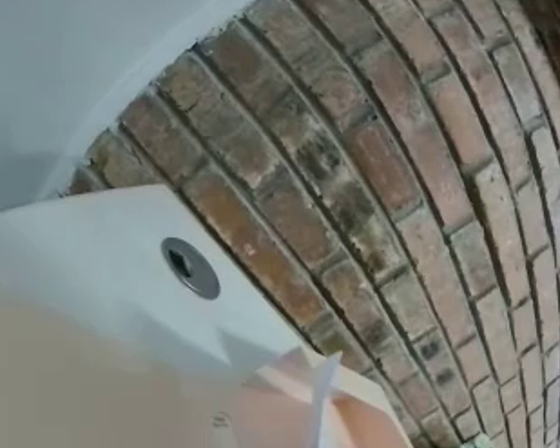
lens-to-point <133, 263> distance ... 17.0 centimetres.
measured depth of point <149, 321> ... 14.3 centimetres.
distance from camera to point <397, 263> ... 32.9 centimetres.
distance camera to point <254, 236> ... 32.2 centimetres.
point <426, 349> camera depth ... 35.1 centimetres.
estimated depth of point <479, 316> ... 34.3 centimetres.
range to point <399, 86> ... 29.7 centimetres.
